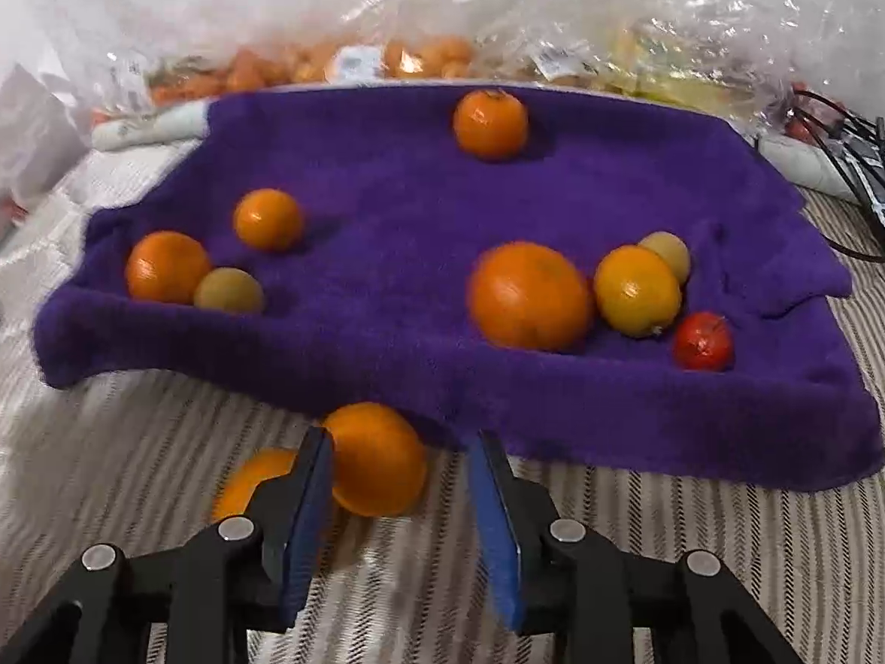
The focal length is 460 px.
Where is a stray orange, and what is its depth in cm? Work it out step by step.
Location: (528, 297)
Opposite edges: (468, 290), (592, 301)
Size in the image = √((592 − 468)² + (301 − 290)²) = 124 px
Physical size ≈ 4.4 cm
Depth = focal length × physical size ÷ size in the image = 460 × 4.4 ÷ 124 = 16.3 cm
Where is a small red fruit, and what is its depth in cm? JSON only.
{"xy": [703, 344], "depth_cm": 14.0}
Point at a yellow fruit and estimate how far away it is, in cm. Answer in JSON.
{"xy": [637, 290], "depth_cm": 15.0}
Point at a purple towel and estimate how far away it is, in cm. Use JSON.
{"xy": [386, 256], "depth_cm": 21.2}
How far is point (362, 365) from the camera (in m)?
0.14
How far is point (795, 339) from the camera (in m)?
0.13
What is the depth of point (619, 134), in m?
0.24
